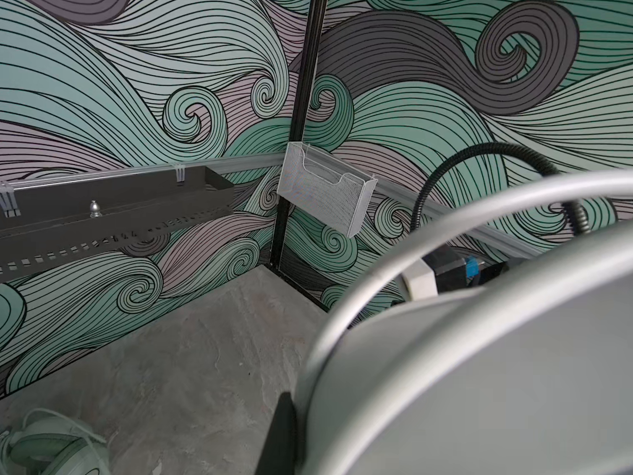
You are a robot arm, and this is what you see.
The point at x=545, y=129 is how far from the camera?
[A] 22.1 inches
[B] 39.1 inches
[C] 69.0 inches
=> [A]
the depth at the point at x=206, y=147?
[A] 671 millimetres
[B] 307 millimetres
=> [A]
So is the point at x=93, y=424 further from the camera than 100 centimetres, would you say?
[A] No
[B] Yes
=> [A]
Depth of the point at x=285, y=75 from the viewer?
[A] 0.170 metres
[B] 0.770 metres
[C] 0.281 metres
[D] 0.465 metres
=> [B]
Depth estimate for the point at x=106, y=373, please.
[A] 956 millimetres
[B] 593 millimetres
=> [B]
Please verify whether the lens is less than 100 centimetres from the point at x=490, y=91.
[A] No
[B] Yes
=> [B]
